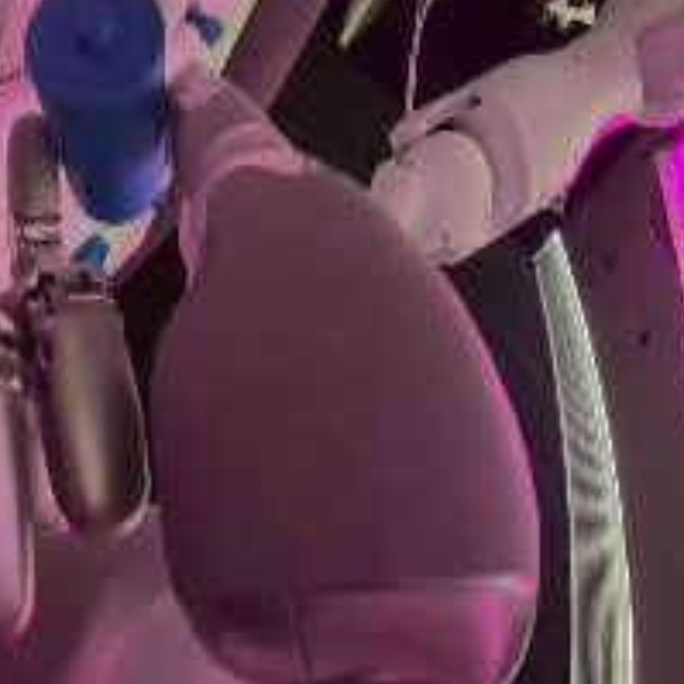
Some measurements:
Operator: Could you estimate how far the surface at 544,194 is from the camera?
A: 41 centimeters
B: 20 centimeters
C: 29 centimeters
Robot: A
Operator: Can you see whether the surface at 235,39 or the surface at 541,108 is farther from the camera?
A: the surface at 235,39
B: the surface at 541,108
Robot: B
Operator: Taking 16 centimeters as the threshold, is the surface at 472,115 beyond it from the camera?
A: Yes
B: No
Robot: A
